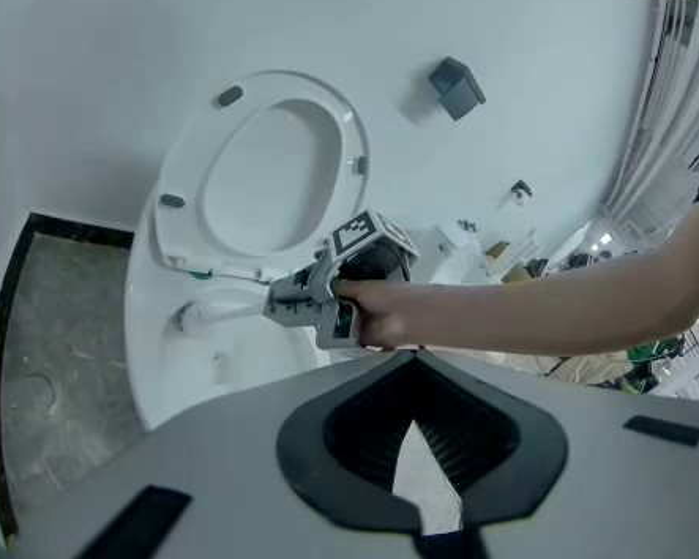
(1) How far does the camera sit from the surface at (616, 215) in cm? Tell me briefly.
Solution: Depth: 281.1 cm.
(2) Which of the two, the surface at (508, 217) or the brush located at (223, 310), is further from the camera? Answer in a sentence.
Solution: It's the surface at (508, 217).
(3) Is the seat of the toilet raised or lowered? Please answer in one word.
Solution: Raised
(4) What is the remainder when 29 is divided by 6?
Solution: The remainder when 29 is divided by 6 is 5.
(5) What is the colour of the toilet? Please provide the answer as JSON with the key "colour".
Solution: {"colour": "white"}
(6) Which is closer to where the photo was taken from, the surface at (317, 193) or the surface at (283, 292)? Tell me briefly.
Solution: Going with the surface at (283, 292).
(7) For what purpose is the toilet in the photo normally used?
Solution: Disposing of human waste
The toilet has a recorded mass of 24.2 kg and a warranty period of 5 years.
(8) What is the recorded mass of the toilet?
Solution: 24.2 kg
